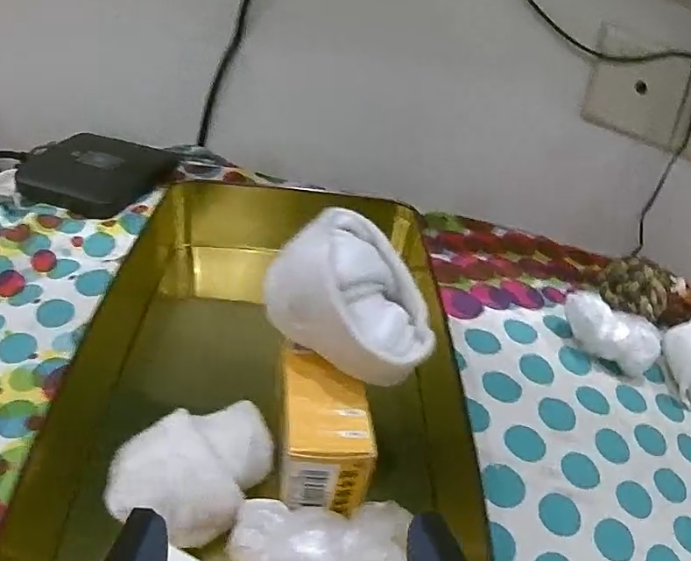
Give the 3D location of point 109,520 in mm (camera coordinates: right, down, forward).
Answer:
(-94, 94, 186)

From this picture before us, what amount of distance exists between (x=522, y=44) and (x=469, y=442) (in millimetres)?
327

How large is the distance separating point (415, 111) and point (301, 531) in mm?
350

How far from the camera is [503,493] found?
235mm

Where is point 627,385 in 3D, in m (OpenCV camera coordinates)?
(0.187, 0.061, 0.316)

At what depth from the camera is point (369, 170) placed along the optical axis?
1.501 ft

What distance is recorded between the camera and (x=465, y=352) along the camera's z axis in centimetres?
31.6

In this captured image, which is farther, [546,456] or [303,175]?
[303,175]

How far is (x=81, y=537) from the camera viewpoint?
175 mm

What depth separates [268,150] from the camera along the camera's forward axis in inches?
18.08

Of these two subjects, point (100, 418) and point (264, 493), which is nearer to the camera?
point (264, 493)

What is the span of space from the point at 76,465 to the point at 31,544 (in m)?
0.049

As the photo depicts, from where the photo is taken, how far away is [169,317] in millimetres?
292

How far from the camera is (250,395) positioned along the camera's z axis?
257mm

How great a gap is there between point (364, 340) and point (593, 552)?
6.19 inches

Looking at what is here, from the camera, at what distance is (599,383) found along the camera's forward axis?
0.313 meters

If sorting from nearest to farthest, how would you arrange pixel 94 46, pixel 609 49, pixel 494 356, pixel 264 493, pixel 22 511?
1. pixel 22 511
2. pixel 264 493
3. pixel 494 356
4. pixel 609 49
5. pixel 94 46

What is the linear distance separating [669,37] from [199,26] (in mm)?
380

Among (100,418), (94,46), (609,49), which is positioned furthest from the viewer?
(94,46)

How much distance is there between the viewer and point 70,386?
186mm

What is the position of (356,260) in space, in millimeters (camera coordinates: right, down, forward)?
(4, -7, 188)

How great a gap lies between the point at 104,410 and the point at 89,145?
0.292 metres
